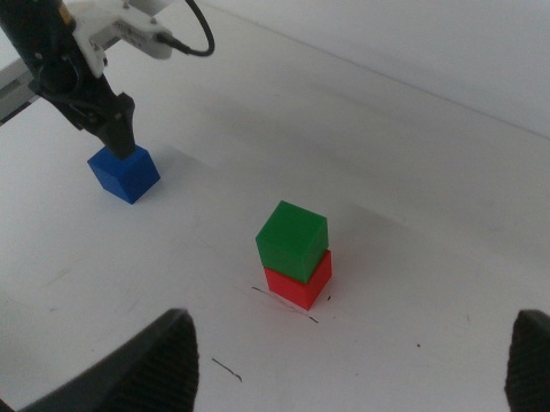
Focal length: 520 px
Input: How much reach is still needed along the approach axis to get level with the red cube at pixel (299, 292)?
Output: 356mm
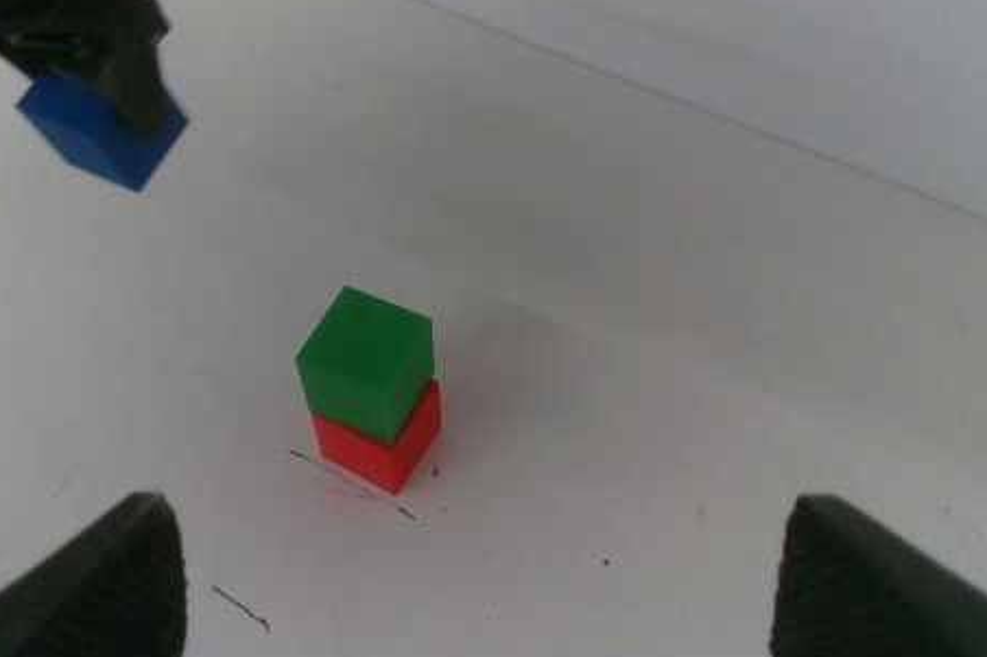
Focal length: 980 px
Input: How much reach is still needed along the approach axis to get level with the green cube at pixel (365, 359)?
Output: 331mm
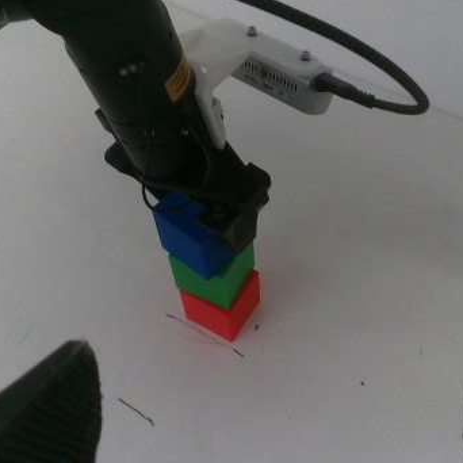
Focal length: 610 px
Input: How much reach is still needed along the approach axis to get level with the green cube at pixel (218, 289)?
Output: 330mm
